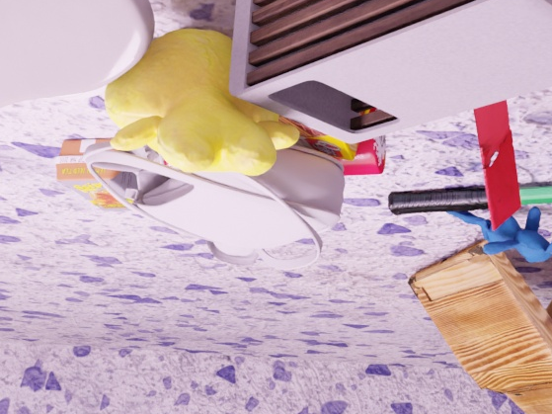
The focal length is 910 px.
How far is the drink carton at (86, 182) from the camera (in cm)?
106.4
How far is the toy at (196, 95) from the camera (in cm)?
66.5
